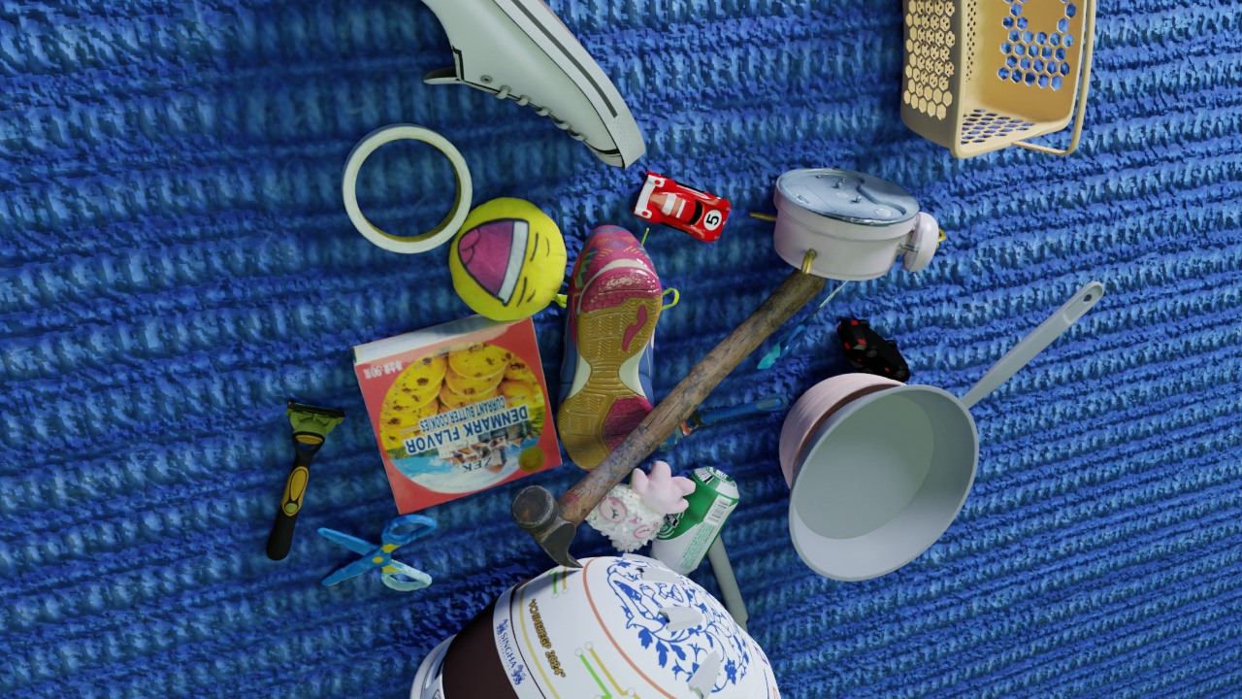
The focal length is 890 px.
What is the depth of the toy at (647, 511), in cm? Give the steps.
Opposite edges: (613, 546), (689, 478)
Actual size across the view ≈ 9.3 cm
Apparent size = √((689 − 613)² + (546 − 478)²) = 102 px
Distance from the camera = focal length × actual size ÷ apparent size = 890 × 9.3 ÷ 102 = 81.1 cm
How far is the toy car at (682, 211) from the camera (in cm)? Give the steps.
Opposite edges: (639, 192), (724, 224)
Actual size across the view ≈ 7.5 cm
Apparent size = √((724 − 639)² + (224 − 192)²) = 91 px
Distance from the camera = focal length × actual size ÷ apparent size = 890 × 7.5 ÷ 91 = 73.4 cm
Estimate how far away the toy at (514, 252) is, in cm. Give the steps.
Opposite edges: (507, 197), (507, 320)
Actual size across the view ≈ 9.5 cm
Apparent size = 320 − 197 = 123 px
Distance from the camera = focal length × actual size ÷ apparent size = 890 × 9.5 ÷ 123 = 68.7 cm
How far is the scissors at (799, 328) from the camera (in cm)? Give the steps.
Opposite edges: (758, 369), (846, 281)
Actual size across the view ≈ 11.1 cm
Apparent size = √((846 − 758)² + (369 − 281)²) = 124 px
Distance from the camera = focal length × actual size ÷ apparent size = 890 × 11.1 ÷ 124 = 79.7 cm
